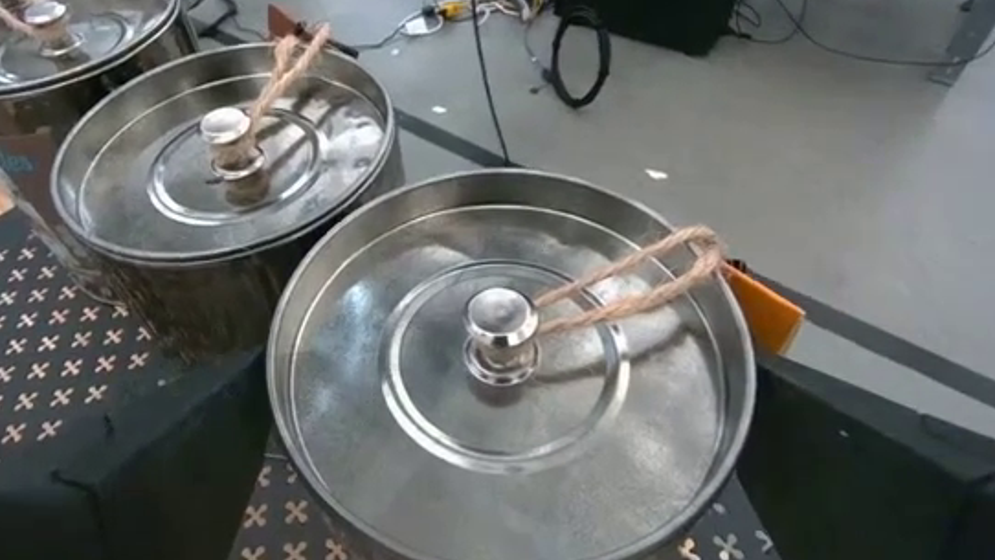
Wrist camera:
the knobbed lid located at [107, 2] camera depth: 184 millimetres.
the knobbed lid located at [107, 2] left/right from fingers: Left 114 millimetres.
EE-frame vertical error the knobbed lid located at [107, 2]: Up 67 millimetres.
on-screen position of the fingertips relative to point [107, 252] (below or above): Below.
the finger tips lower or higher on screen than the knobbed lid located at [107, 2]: Lower.
